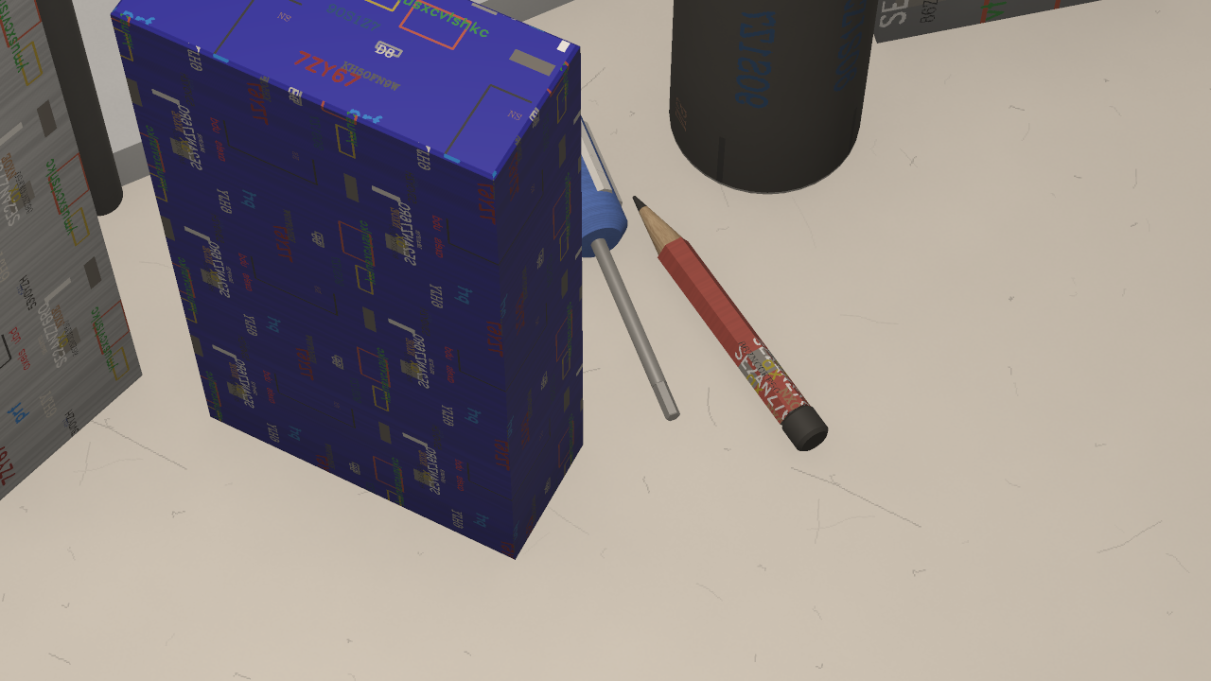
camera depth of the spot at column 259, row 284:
0.638 m
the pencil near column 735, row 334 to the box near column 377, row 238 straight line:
0.155 m
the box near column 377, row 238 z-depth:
0.592 m
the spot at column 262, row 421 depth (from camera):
0.703 m
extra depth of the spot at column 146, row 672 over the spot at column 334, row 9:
0.113 m
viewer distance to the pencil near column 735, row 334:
0.720 m
